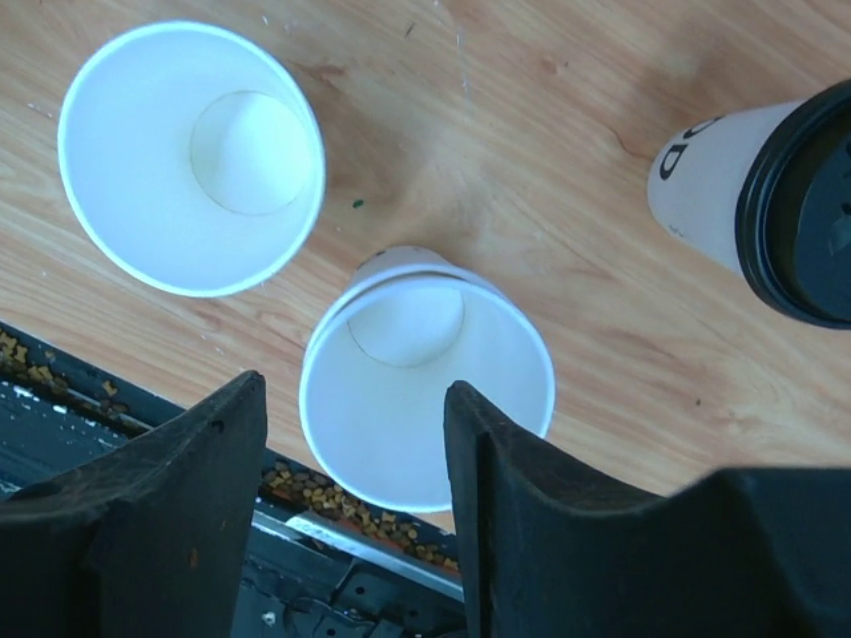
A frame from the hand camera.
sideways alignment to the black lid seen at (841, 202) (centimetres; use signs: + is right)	16
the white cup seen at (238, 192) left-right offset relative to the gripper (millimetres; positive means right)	-65
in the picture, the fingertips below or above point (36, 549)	above
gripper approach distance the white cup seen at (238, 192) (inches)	6
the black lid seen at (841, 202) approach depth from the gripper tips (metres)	0.07
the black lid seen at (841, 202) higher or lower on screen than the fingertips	higher
